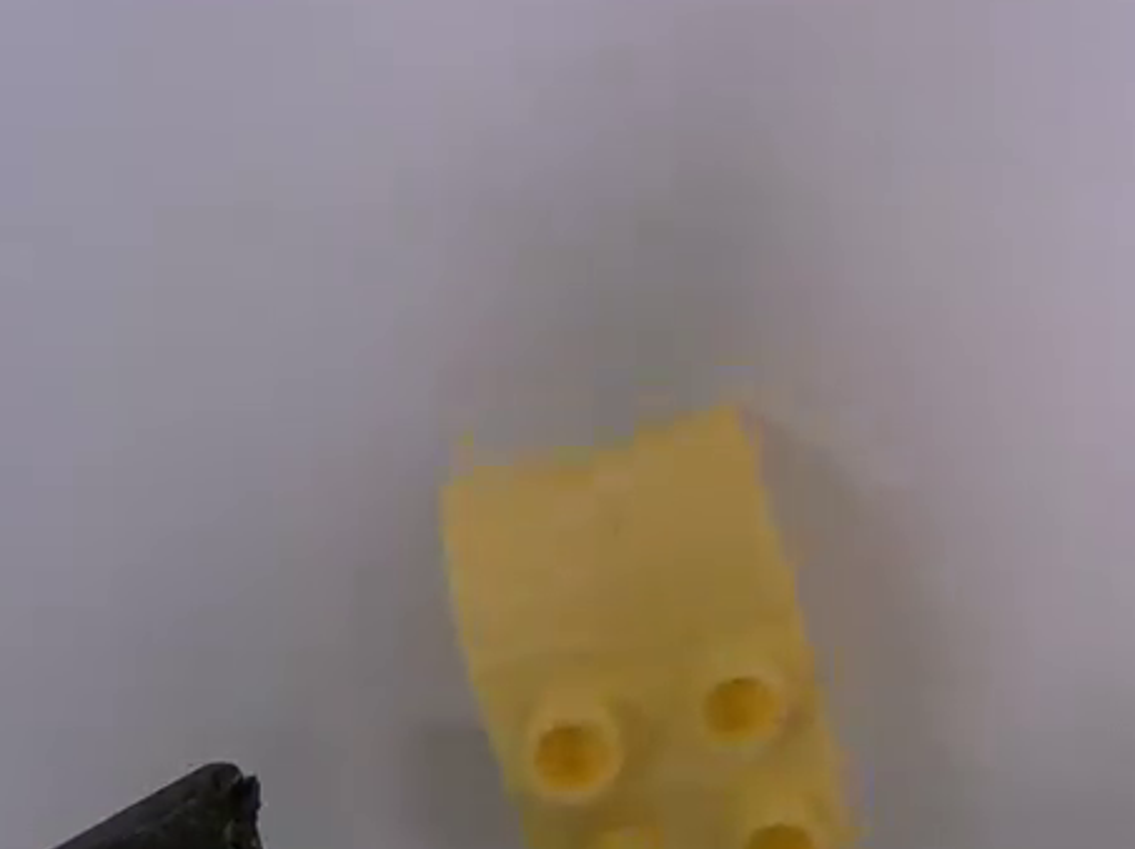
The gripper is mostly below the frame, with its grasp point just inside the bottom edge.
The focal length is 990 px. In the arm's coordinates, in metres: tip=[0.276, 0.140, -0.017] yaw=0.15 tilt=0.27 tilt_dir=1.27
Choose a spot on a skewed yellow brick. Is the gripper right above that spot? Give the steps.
Skewed yellow brick: at (645, 624)
Spot straight below the gripper: (724, 817)
Error right in the image: about -0.007 m
Error up in the image: about 0.021 m
Image right, in the arm's axes = (cos(yaw), sin(yaw)) = (cos(0.15), sin(0.15)) = (0.989, 0.149)
Image up, in the arm's axes = (-sin(yaw), cos(yaw)) = (-0.149, 0.989)
Move = error right * image right + error up * image up = -0.007 * (0.989, 0.149) + 0.021 * (-0.149, 0.989) = (-0.010, 0.020) m
New position = tip + move = (0.276, 0.140) + (-0.010, 0.020) = (0.266, 0.160) m
Length of the move = sqrt((-0.010)^2 + 0.020^2) = 0.022 m
Lined up (within 0.02 m)? 0.022 >= 0.02, so no
